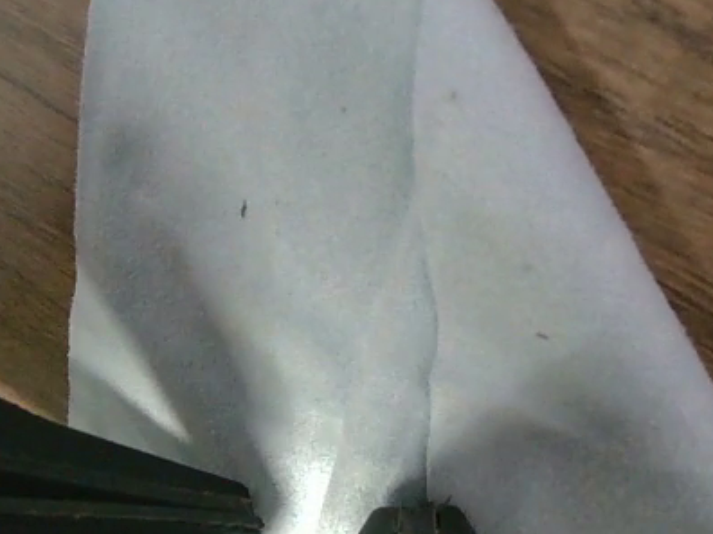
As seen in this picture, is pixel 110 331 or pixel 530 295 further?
pixel 110 331

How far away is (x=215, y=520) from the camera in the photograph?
0.099 metres

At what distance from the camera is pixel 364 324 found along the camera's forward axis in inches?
3.60

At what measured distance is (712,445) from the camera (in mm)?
72

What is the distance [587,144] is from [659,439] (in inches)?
1.31

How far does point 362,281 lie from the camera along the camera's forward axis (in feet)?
0.295

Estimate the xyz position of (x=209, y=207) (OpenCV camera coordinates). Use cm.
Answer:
(-2.0, -0.8, 9.8)

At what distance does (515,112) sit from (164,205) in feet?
0.171

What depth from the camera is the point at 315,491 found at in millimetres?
103

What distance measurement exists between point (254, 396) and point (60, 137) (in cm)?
4.8

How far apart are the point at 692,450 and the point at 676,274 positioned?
0.77 inches

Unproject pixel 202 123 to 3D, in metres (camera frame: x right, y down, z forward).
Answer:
(-0.020, -0.019, 0.095)

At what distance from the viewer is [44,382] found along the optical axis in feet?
0.417

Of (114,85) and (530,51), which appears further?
(114,85)

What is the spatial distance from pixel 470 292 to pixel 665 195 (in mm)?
24

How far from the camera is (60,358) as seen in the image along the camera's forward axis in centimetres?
12.3

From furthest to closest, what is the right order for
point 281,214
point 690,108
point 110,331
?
point 110,331, point 281,214, point 690,108

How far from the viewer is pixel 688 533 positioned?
0.075 metres

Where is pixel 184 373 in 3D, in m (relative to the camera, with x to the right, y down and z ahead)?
(-0.026, 0.016, 0.109)

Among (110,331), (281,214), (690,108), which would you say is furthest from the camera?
(110,331)

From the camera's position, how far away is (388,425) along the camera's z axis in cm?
9.4

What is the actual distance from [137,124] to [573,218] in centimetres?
6.1
